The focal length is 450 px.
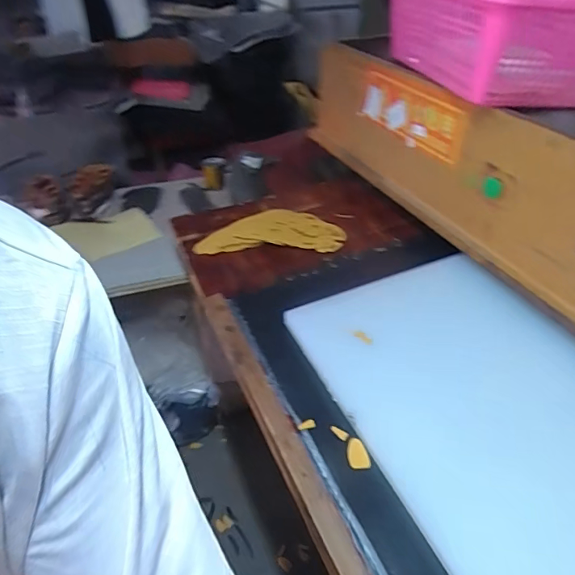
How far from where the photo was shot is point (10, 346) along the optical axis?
0.18m

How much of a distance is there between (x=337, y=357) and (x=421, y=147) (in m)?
0.53

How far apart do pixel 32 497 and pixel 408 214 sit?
1075 mm

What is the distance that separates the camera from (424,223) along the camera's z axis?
3.588ft

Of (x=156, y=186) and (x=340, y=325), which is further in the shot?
(x=156, y=186)

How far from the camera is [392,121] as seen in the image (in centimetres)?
108.7

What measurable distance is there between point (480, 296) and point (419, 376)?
19.5 cm

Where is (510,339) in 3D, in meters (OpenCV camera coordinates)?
(0.409, 0.096, 0.823)

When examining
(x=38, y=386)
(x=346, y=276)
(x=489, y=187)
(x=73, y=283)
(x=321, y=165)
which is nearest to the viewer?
(x=38, y=386)

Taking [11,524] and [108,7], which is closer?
[11,524]

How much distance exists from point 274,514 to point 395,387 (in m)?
0.83

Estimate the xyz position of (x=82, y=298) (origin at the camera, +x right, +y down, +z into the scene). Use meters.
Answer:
(-0.094, 0.005, 0.206)

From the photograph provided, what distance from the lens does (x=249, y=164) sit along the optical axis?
1.40m

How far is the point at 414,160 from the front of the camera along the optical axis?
1093 mm

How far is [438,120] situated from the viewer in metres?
0.94

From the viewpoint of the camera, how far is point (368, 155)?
4.195 ft

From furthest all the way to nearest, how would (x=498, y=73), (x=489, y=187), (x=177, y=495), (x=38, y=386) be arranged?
(x=489, y=187) → (x=498, y=73) → (x=177, y=495) → (x=38, y=386)

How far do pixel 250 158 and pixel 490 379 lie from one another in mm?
945

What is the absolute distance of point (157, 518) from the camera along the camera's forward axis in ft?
0.72

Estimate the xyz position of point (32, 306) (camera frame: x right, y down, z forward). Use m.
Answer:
(-0.107, 0.008, 0.188)

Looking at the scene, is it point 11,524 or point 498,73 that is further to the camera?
point 498,73

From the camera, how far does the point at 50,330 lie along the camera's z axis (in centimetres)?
18.9

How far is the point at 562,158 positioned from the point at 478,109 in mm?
181
